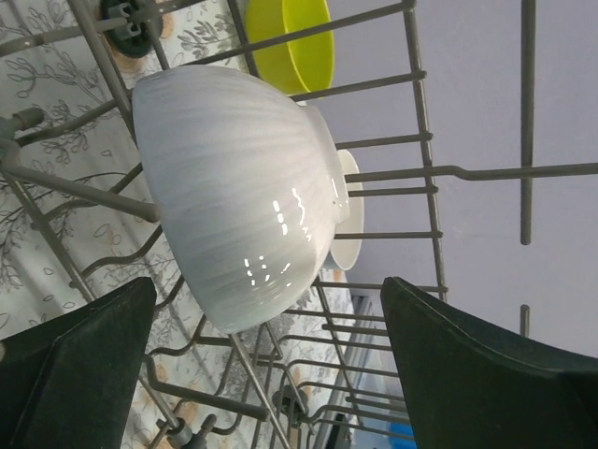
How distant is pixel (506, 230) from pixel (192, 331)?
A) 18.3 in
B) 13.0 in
A)

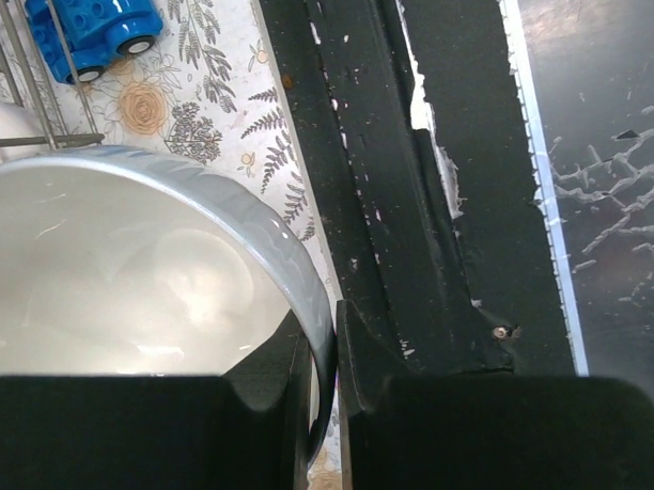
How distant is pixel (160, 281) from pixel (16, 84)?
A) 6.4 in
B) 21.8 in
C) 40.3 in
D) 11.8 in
D)

